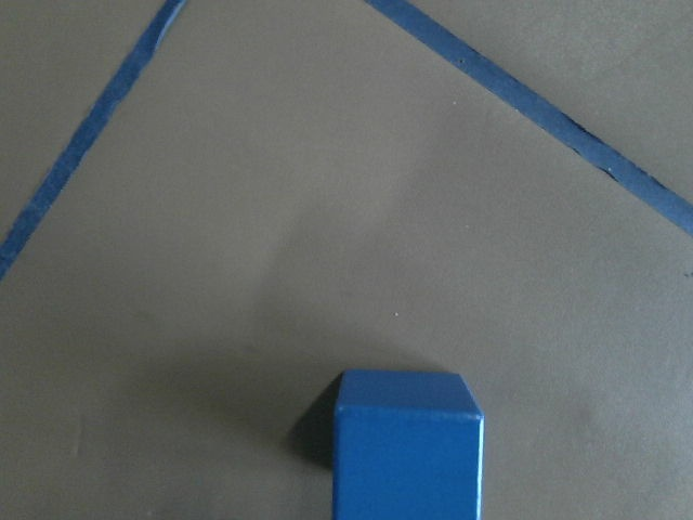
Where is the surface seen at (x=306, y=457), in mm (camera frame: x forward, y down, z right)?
(224, 89, -18)

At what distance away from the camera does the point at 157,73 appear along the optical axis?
220mm

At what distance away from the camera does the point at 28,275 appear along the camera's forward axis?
9.01 inches

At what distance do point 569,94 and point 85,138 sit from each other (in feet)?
0.690

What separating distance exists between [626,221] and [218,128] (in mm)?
178

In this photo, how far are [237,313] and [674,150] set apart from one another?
7.75 inches

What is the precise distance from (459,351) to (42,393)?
0.191 metres

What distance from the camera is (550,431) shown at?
0.707 ft

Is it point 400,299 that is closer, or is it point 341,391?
point 341,391

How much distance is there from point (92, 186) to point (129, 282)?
1.80 inches

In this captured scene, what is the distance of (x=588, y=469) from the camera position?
21.5 centimetres

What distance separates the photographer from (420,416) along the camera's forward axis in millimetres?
176

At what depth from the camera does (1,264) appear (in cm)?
22.9

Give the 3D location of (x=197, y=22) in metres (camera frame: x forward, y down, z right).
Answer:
(0.218, -0.103, -0.065)

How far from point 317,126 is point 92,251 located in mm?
116

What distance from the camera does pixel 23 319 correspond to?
23.0cm

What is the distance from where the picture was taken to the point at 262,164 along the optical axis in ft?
0.717

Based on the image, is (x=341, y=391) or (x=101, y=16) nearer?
(x=341, y=391)

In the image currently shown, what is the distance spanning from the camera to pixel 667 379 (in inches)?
8.29

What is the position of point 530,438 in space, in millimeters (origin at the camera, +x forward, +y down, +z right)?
(216, 78, 79)
